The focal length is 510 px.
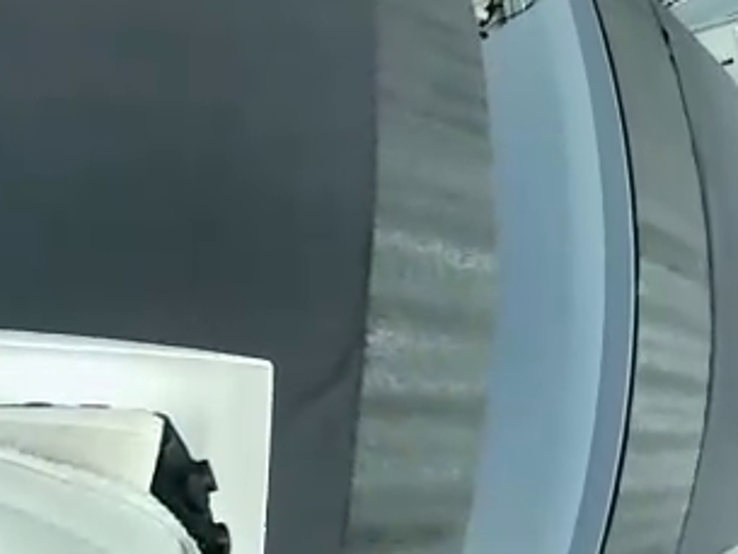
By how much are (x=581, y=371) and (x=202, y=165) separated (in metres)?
0.524

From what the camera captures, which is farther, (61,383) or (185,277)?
(185,277)

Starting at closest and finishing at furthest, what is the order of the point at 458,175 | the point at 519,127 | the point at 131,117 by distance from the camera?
the point at 131,117, the point at 458,175, the point at 519,127

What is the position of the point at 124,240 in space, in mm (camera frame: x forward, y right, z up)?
(322, -164, 30)

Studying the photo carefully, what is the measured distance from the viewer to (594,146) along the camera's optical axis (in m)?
0.659

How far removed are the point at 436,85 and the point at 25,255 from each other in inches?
14.93

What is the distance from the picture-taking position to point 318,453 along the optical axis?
36.5cm

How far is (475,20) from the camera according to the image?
0.506 metres

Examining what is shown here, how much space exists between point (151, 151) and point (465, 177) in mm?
270

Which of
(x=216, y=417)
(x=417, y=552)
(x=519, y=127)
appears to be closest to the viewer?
(x=216, y=417)

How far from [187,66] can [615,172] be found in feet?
1.747

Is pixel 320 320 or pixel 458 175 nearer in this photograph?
pixel 320 320

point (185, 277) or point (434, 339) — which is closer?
point (185, 277)

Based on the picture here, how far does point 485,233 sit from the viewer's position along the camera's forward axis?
18.22 inches

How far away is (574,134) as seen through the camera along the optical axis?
69.4 cm

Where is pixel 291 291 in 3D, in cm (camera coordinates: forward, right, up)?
(37.0, -5.6, -1.1)

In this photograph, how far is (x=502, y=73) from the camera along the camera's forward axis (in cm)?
85.5

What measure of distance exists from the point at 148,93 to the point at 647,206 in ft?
1.952

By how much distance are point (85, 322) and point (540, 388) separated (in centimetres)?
59.1

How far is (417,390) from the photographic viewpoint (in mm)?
410

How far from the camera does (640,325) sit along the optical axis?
0.575 m

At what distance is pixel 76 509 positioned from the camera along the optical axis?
0.061 meters

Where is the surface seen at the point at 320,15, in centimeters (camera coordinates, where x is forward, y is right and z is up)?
(41.9, -2.7, 23.7)
